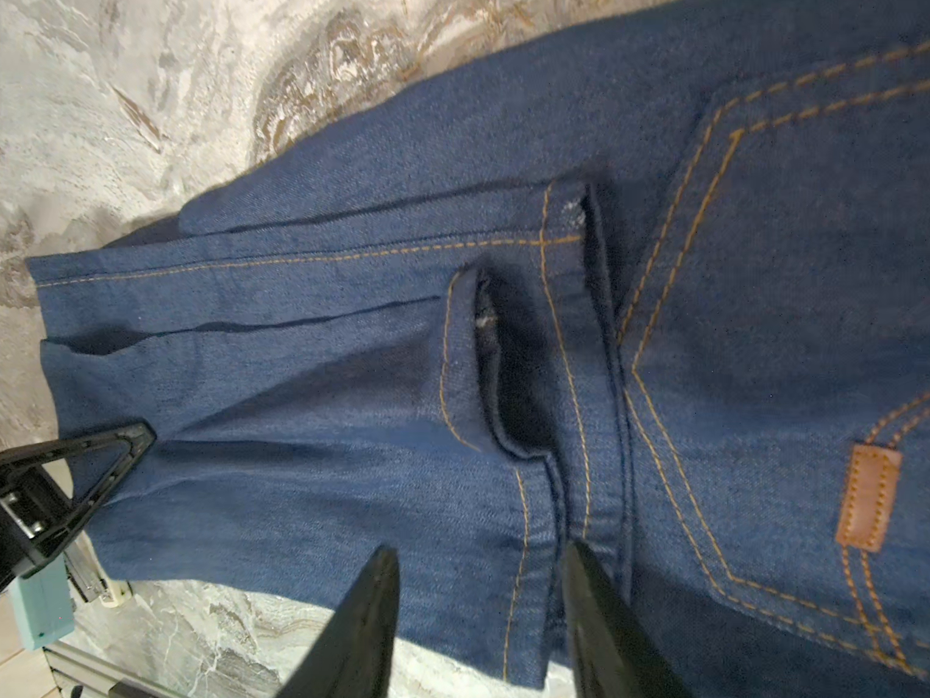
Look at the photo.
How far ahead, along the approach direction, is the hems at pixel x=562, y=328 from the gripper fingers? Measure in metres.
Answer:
About 0.066 metres
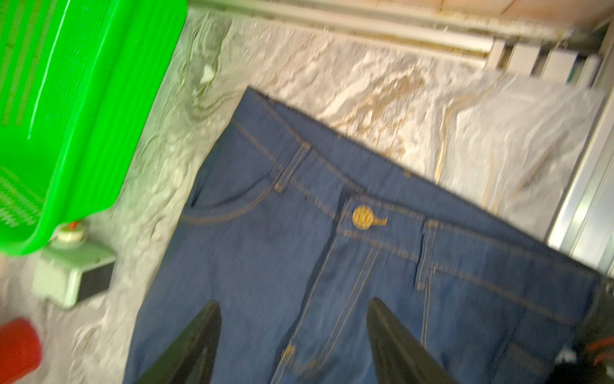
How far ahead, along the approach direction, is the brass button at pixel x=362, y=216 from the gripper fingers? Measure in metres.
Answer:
About 0.134 metres
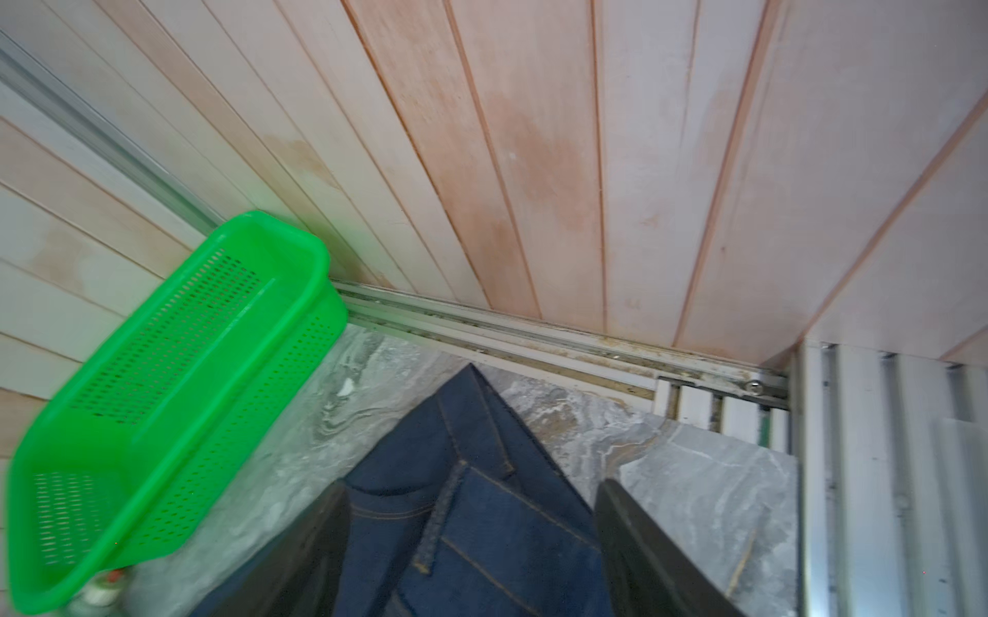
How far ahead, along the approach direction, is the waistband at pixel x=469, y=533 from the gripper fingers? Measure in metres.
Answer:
About 0.106 metres
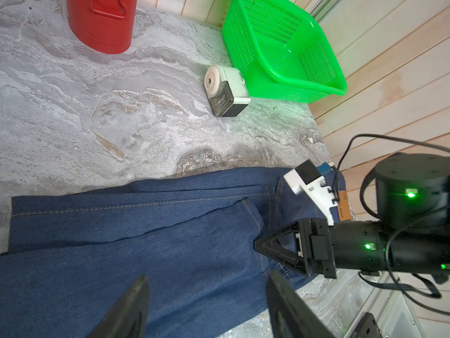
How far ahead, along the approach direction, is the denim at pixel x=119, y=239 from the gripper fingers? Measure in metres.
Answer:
About 0.106 metres
